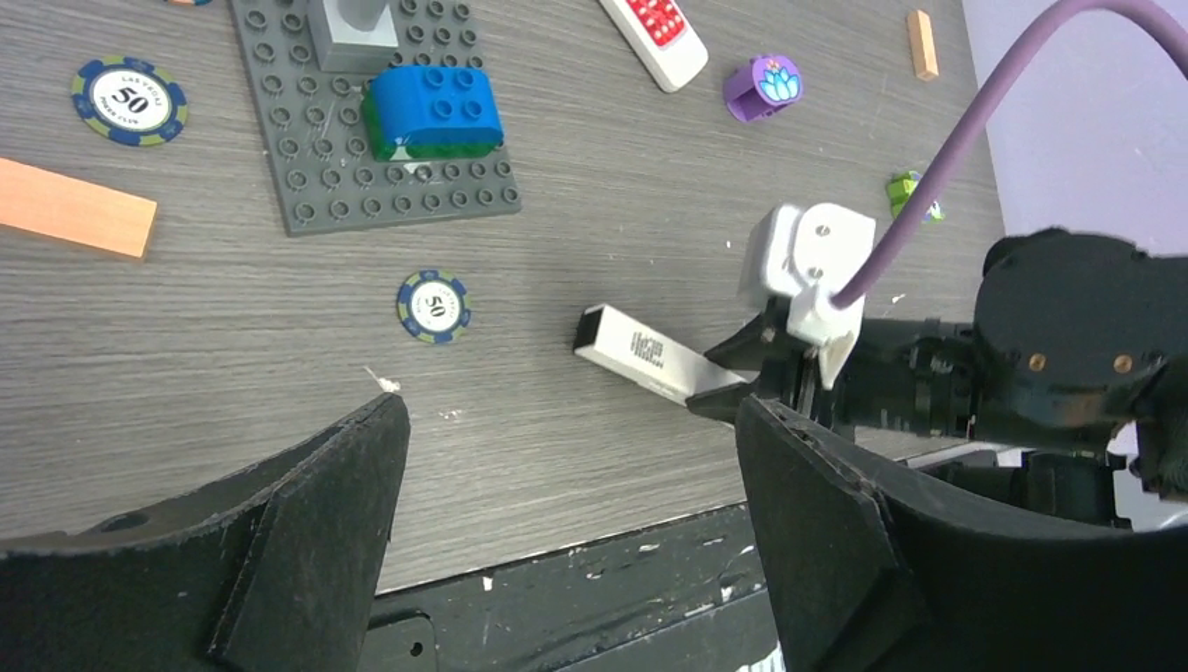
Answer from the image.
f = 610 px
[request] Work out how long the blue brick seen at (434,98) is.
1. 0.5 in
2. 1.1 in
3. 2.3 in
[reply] 3. 2.3 in
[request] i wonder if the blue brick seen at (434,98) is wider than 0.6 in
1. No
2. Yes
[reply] 2. Yes
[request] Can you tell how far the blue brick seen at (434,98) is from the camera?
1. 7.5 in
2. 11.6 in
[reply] 2. 11.6 in
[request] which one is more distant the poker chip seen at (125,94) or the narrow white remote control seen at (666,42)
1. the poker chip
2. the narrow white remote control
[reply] 2. the narrow white remote control
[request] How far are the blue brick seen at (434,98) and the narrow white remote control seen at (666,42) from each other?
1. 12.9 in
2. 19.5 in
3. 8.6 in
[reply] 3. 8.6 in
